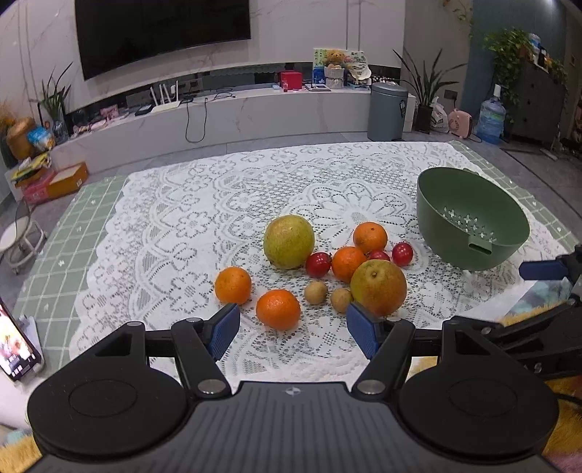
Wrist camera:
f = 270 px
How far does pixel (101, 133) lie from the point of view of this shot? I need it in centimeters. 142.2 cm
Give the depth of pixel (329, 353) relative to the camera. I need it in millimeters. 268 mm
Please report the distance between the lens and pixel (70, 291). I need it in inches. 12.7 in
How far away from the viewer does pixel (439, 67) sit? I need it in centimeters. 176.7 cm
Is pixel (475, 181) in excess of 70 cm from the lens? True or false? False
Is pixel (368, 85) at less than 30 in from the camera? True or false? False
